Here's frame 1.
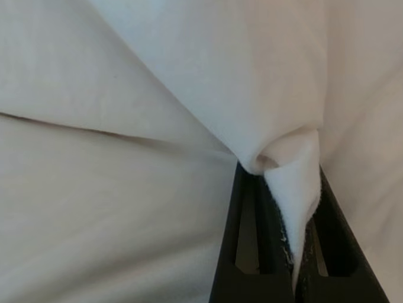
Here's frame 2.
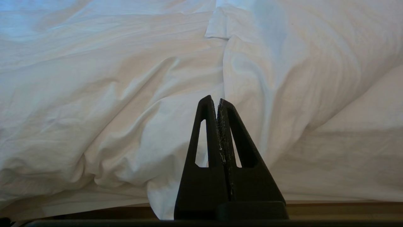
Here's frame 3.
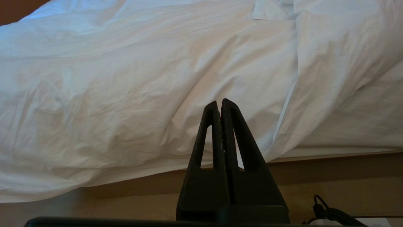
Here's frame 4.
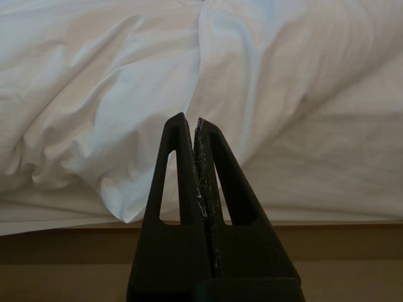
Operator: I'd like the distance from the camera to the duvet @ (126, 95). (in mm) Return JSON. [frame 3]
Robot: {"answer_mm": 362}
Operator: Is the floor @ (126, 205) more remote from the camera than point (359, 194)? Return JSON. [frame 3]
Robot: {"answer": true}
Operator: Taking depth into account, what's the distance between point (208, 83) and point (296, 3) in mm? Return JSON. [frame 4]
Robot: {"answer_mm": 152}
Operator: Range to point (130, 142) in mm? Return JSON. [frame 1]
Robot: {"answer_mm": 160}
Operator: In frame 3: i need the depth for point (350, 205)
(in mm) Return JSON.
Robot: {"answer_mm": 661}
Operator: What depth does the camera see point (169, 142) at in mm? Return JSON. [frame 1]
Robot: {"answer_mm": 154}
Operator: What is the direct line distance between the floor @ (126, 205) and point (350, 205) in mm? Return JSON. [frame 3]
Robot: {"answer_mm": 794}
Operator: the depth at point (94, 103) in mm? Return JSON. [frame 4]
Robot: {"answer_mm": 354}
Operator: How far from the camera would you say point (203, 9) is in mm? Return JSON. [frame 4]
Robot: {"answer_mm": 393}
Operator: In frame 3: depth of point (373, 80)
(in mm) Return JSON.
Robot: {"answer_mm": 410}
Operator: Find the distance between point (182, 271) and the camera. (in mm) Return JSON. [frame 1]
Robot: {"answer_mm": 147}
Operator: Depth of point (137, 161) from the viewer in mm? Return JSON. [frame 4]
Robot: {"answer_mm": 357}
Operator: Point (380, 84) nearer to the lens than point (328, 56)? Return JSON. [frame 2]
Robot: {"answer": false}
